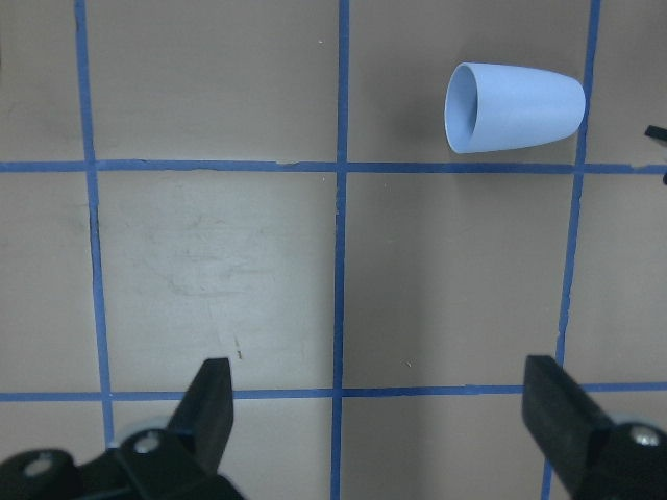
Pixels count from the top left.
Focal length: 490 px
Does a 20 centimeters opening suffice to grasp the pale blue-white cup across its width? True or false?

True.

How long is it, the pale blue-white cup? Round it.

Roughly 12 centimeters.

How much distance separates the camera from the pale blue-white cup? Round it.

Roughly 40 centimeters.

